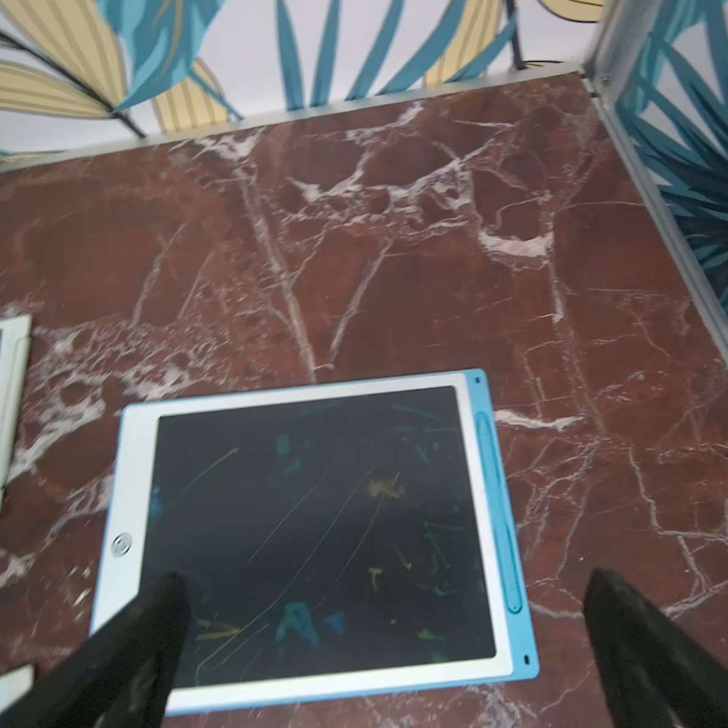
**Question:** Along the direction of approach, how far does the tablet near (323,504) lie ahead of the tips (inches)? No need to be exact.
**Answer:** ~6 inches

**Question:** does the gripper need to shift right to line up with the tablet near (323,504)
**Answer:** no

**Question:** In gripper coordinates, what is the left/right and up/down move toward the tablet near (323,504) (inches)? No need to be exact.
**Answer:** left 2 inches and down 5 inches

